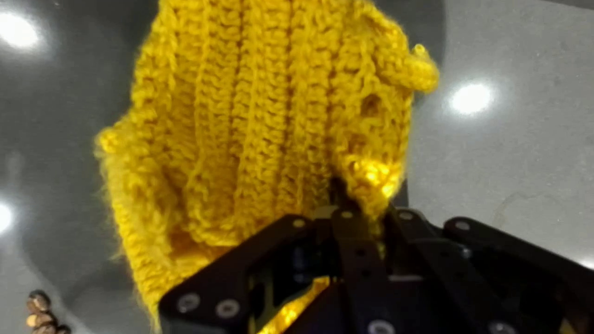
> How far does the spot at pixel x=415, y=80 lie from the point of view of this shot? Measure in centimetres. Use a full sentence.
Relative to the camera, the spot at pixel x=415, y=80 sits at a depth of 15.0 centimetres.
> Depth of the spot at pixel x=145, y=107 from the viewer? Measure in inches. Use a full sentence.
The z-distance from the camera to the spot at pixel x=145, y=107 is 6.2 inches.
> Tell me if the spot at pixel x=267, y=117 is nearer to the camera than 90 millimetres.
No.
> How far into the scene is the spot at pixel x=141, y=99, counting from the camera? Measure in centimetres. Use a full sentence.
The depth of the spot at pixel x=141, y=99 is 15.6 centimetres.
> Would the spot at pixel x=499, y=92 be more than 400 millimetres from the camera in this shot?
No.
